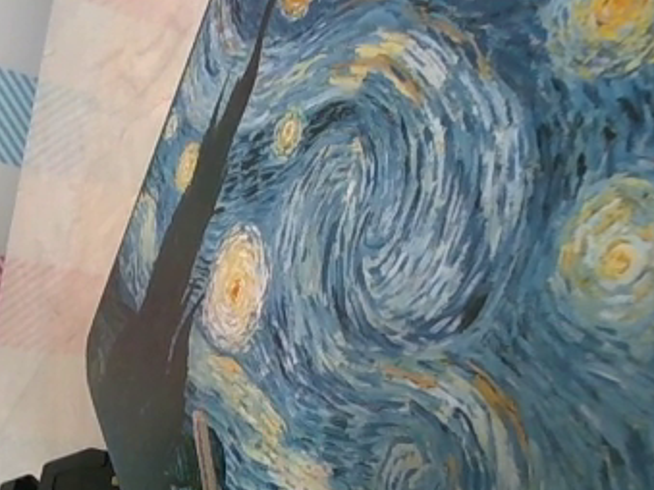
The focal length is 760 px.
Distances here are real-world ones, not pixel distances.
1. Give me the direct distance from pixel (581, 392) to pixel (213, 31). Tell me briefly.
The distance from pixel (581, 392) to pixel (213, 31) is 11.4 centimetres.
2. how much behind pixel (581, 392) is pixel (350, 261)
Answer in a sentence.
How much farther pixel (350, 261) is than pixel (581, 392) from the camera: 3.3 centimetres.
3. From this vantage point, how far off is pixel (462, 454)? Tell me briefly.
The z-distance from the camera to pixel (462, 454) is 8.6 centimetres.
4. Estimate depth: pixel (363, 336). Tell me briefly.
Pixel (363, 336) has a depth from the camera of 10.3 centimetres.
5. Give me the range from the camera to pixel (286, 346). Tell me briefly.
Pixel (286, 346) is at a depth of 11.7 centimetres.
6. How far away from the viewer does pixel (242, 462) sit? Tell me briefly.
Measured from the camera, pixel (242, 462) is 12.1 centimetres away.
